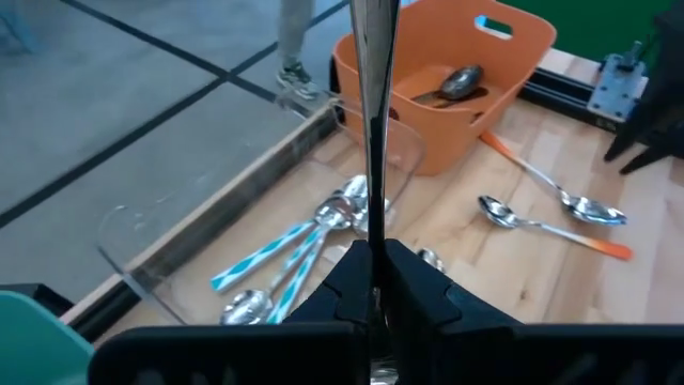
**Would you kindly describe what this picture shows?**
A black gripper holds a shiny metal utensil above a wooden tabletop where several spoons lie near a clear container and an orange bin with more utensils inside.

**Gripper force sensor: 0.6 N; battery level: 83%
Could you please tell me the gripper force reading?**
0.6 N

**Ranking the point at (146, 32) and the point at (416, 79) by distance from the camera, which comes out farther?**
the point at (146, 32)

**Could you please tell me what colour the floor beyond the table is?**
Grey with dark lines

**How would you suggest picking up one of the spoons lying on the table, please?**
Grip it gently by the handle

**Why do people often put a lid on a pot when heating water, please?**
A lid keeps the heat in, so the water boils sooner.

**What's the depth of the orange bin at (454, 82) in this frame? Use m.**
about 0.526 metres

